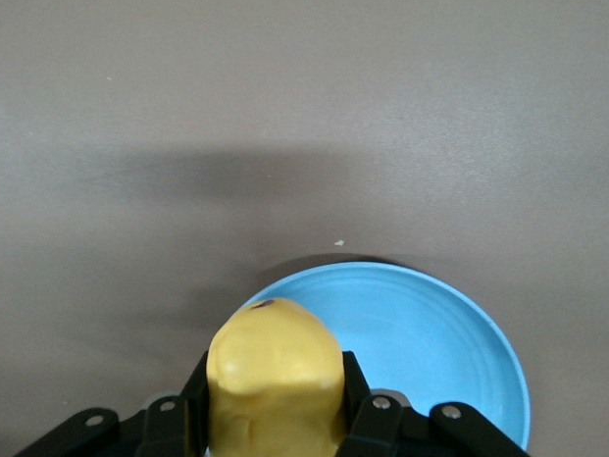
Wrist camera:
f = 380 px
Verify: the plate at column 450, row 348 has smaller depth from the camera than the yellow potato at column 275, row 371. Answer: no
Compare the depth of the point at column 499, row 380 and the point at column 81, row 361. Which is farther? Answer: the point at column 81, row 361
Tell me if the point at column 387, row 318 is beyond 32 cm from the camera. Answer: no
How much distance separates the camera from the point at column 573, row 105? Round it. Answer: 21 cm
I need to know: is the point at column 167, row 169 over 16 cm from the camera? Answer: yes
Estimate how far from the lens the point at column 139, row 76 is. Round it. Answer: 23 cm
